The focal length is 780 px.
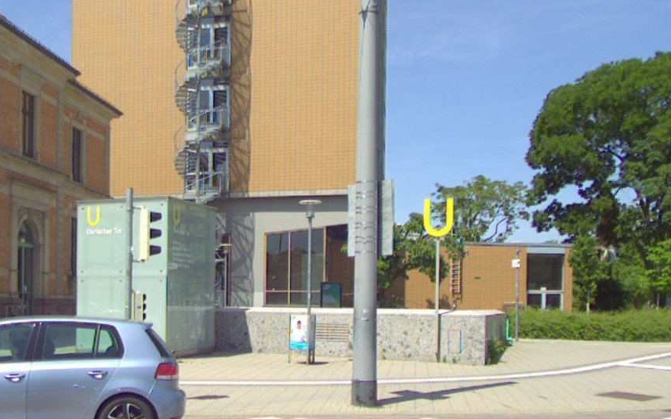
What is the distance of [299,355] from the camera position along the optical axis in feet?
74.0

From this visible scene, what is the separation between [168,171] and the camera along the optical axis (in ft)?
152

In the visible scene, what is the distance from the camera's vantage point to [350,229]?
14.4 metres

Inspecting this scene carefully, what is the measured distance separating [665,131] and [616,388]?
152 ft

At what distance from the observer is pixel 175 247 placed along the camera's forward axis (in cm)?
2057

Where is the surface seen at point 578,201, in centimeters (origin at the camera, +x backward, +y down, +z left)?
(-7128, -34, -1951)

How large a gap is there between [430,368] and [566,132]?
5018cm

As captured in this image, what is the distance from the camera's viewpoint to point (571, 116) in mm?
67623

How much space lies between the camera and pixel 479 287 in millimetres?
48745

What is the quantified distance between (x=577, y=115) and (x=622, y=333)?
30.2 meters

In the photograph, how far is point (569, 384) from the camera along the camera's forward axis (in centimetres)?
1811

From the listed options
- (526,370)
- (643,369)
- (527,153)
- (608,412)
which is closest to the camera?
(608,412)

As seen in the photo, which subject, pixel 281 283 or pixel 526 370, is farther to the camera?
pixel 281 283

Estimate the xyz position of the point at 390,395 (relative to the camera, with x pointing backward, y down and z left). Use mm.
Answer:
(-14558, 3294, -986)

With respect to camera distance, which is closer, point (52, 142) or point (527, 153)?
point (52, 142)

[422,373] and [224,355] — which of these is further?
[224,355]

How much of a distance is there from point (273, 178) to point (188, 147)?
531 centimetres

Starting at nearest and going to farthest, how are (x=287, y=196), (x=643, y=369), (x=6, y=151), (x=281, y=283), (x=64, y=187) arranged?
(x=643, y=369), (x=6, y=151), (x=64, y=187), (x=287, y=196), (x=281, y=283)

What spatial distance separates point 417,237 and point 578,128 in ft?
91.0

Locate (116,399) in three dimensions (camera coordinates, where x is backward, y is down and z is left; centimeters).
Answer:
(-818, 199, 238)

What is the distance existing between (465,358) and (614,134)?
154ft

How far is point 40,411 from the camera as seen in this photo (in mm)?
7704

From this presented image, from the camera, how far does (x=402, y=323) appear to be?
22.7 meters
